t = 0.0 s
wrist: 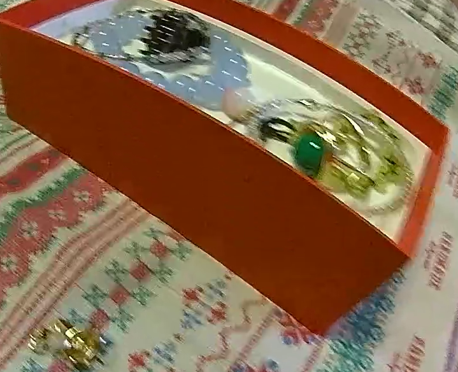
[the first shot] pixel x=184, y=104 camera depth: 11.0 cm
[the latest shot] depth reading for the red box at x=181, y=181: 12.9 cm
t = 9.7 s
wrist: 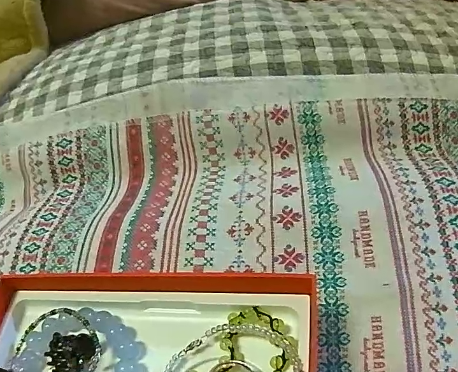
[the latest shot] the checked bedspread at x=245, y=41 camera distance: 37.0 cm
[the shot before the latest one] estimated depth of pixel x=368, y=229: 9.7 cm
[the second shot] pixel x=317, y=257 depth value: 23.1 cm
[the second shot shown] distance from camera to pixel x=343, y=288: 21.3 cm
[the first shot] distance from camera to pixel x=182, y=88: 14.4 cm
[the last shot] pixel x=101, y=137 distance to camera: 33.8 cm
